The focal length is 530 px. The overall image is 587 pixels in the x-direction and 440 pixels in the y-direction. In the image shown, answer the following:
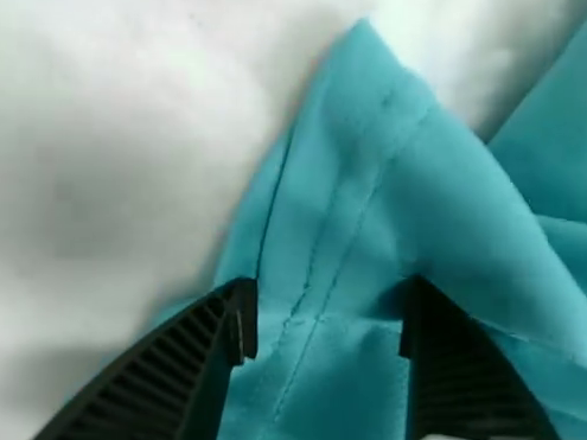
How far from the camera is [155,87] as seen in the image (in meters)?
0.106

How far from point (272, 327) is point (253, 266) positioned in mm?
18

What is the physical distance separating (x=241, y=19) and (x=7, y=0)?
0.141ft

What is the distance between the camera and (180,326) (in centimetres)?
11.0

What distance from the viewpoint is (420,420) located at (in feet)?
0.280

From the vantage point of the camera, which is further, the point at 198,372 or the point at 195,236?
the point at 195,236

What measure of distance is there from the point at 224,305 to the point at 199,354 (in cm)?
1.6

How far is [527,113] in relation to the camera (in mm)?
108

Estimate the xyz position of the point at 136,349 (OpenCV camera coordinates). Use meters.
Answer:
(-0.030, 0.025, 0.101)

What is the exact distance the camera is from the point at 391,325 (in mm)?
133

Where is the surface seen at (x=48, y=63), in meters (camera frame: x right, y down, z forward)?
(-0.048, -0.030, 0.104)

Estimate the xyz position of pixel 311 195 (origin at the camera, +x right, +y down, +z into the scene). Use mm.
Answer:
(4, -5, 115)

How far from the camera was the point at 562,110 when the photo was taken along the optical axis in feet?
0.345

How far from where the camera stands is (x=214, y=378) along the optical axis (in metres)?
0.107

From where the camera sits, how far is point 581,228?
111 mm

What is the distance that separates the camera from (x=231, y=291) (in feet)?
0.399

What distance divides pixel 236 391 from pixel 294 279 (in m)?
0.042

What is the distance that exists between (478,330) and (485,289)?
1.2 cm

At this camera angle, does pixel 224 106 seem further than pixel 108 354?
No

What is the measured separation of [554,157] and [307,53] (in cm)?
5.3
